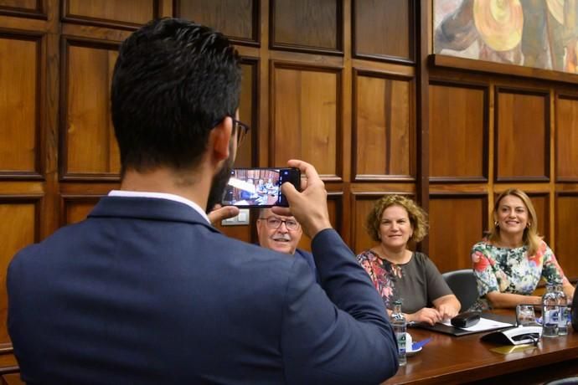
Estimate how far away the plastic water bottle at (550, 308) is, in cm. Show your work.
Endpoints: (550, 285), (550, 336)
Physical size ≈ 22.6 cm
Size in pixels = 336 - 285 = 51 px
Focal length ≈ 630 px
Depth = focal length * physical size / size in pixels = 630 * 22.6 / 51 = 279.2 cm
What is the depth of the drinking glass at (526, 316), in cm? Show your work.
Endpoints: (516, 315), (535, 315)
Physical size ≈ 9.0 cm
Size in pixels = 535 - 516 = 19 px
Depth = focal length * physical size / size in pixels = 630 * 9.0 / 19 = 298.4 cm
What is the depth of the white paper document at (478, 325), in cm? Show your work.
Endpoints: (442, 322), (513, 325)
Physical size ≈ 32.6 cm
Size in pixels = sqrt((513 - 442)^2 + (325 - 322)^2) = 71 px
Depth = focal length * physical size / size in pixels = 630 * 32.6 / 71 = 289.3 cm
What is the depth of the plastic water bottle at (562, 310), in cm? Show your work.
Endpoints: (560, 285), (563, 335)
Physical size ≈ 22.2 cm
Size in pixels = sqrt((563 - 560)^2 + (335 - 285)^2) = 50 px
Depth = focal length * physical size / size in pixels = 630 * 22.2 / 50 = 279.7 cm
